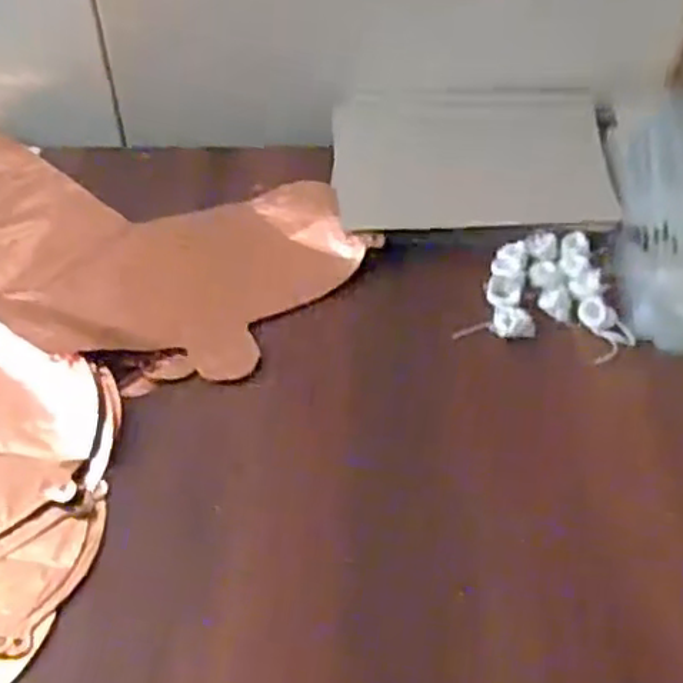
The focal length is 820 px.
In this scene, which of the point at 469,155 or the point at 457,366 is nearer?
the point at 457,366

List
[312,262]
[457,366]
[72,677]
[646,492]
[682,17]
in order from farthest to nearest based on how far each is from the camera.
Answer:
[682,17], [312,262], [457,366], [646,492], [72,677]

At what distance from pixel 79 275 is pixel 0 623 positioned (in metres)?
0.274

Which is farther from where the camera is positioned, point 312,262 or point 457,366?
point 312,262

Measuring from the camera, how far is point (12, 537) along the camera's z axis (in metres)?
0.417

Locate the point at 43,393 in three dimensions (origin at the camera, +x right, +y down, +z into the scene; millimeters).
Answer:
(-177, 31, 475)

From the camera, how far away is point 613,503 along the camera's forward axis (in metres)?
0.450

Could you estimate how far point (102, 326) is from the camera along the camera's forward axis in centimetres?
52.2

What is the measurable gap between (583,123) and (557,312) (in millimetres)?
194

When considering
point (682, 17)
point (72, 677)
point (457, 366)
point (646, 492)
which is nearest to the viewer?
point (72, 677)

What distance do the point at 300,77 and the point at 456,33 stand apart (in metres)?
0.121

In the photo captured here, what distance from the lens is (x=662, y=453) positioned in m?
0.473

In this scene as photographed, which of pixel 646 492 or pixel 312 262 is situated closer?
pixel 646 492

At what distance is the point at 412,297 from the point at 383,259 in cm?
3.8

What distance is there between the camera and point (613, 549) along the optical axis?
0.430 m

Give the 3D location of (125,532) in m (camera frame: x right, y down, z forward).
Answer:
(-0.115, 0.101, 0.422)

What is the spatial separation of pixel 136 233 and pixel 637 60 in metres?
0.384

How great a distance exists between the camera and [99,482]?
1.454ft

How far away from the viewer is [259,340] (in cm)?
52.2

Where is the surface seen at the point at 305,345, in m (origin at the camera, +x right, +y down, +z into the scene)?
(-0.023, 0.003, 0.518)

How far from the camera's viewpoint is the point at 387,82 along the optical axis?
26.86 inches

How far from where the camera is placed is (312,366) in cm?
50.5

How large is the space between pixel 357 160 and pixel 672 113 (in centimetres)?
22.6
